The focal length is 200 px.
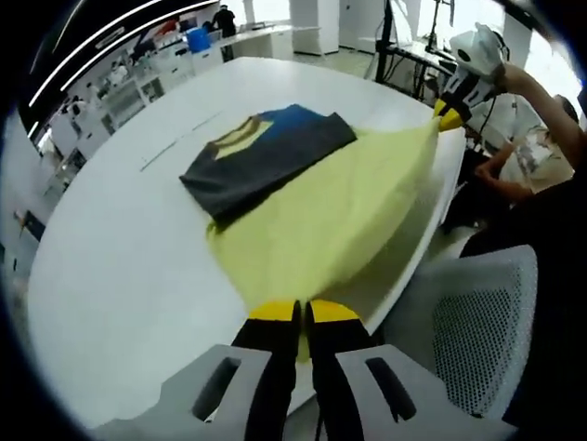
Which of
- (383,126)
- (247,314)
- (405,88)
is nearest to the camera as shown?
(247,314)

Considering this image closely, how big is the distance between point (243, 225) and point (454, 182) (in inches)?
16.30

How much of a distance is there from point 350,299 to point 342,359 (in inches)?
6.97

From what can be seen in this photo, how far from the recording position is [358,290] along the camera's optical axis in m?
0.224

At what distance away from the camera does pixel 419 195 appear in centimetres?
28.3

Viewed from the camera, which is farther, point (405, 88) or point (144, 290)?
point (405, 88)

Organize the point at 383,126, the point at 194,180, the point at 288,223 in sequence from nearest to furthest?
1. the point at 288,223
2. the point at 194,180
3. the point at 383,126

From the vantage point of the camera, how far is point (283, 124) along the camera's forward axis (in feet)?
1.262

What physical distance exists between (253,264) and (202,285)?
0.264 feet

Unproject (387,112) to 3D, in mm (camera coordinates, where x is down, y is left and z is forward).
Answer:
(-281, -243, 414)

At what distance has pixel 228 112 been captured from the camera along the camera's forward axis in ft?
1.499

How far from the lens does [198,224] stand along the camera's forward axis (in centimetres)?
28.8

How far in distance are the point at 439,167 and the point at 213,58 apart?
100.80 inches

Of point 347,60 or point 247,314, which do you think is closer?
point 247,314

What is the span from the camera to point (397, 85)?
182.5 cm

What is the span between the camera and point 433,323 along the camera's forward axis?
0.527 feet

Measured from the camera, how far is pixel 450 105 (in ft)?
0.624

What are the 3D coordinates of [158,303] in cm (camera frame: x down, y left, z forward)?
(12.7, 20.6, 22.8)

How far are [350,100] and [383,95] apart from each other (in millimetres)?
133

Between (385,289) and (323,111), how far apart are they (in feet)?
1.335

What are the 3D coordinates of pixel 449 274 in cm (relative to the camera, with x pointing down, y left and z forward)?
(6.9, -19.0, 18.0)

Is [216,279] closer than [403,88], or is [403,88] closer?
[216,279]

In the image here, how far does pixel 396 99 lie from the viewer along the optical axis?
1.492ft
